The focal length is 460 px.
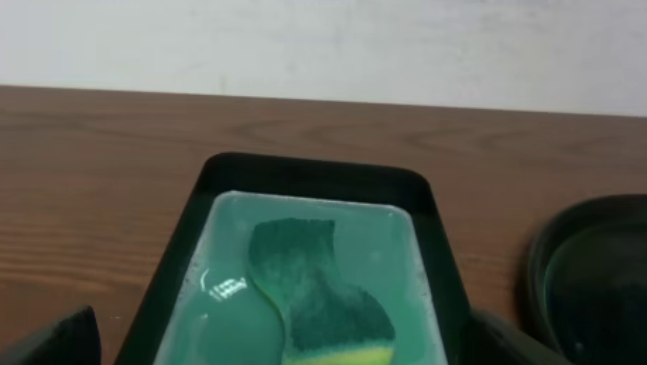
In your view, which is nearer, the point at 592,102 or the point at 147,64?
the point at 147,64

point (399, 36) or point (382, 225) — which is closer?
point (382, 225)

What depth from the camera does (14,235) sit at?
0.337 metres

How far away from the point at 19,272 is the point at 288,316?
0.652ft

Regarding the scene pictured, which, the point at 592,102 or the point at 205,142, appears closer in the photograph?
the point at 205,142

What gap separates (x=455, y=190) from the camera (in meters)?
0.463

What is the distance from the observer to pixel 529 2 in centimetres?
56.7

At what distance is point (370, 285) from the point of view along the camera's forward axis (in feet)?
1.088

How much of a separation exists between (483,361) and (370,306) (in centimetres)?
19.4

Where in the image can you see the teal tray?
(280, 337)

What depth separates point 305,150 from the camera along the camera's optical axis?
497mm

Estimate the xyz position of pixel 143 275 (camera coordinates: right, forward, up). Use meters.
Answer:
(-0.129, 0.320, -0.066)

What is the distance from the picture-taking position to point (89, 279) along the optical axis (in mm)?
310

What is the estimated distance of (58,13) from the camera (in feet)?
1.708

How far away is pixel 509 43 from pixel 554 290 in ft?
1.174

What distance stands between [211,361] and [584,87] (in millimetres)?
599

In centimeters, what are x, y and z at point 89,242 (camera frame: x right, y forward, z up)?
(-18.1, 34.1, -4.7)

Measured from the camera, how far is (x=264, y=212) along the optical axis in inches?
15.26
